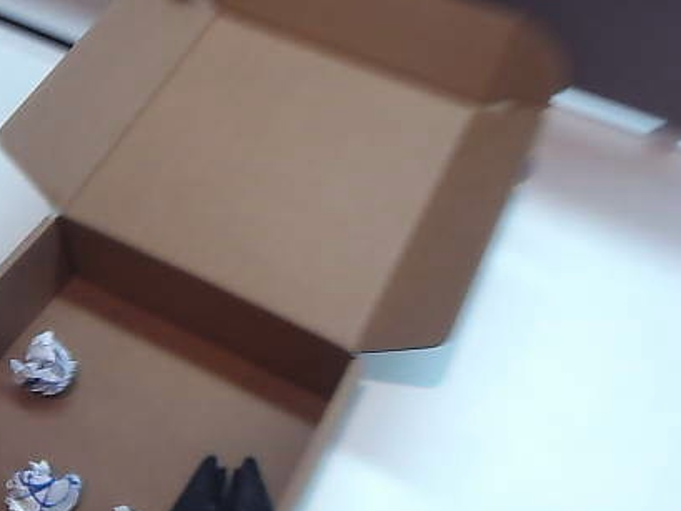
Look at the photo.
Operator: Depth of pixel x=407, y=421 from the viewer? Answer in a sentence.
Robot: It's about 456 millimetres away.
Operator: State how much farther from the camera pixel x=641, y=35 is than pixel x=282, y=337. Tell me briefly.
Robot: Looks like 95 millimetres.
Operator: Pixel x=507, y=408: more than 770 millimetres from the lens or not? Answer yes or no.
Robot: No
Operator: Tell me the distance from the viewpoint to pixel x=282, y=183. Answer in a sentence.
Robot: That's 452 millimetres.
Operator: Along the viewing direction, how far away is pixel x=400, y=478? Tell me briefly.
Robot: About 438 millimetres from the camera.
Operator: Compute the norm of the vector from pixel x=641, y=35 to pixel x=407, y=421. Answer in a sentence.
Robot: My estimate is 308 millimetres.
